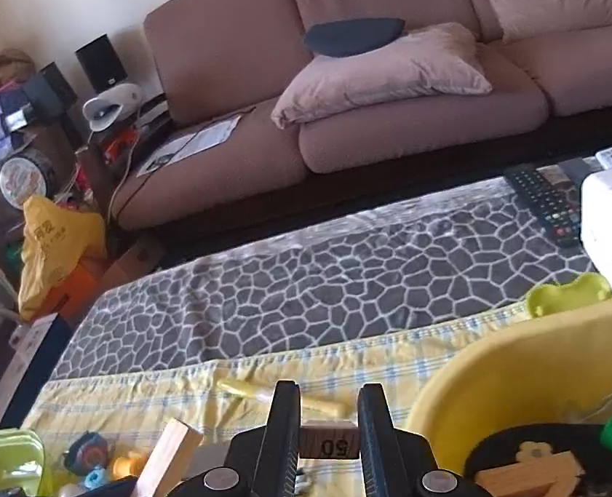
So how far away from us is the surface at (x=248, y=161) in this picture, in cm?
~114.0 cm
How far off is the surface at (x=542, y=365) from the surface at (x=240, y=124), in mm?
~1232 mm
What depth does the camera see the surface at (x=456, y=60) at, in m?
~0.899 m
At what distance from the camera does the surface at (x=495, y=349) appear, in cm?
~20.2 cm
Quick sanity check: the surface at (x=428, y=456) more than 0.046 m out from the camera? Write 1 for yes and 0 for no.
1
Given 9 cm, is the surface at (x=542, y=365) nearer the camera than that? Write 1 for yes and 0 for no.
0
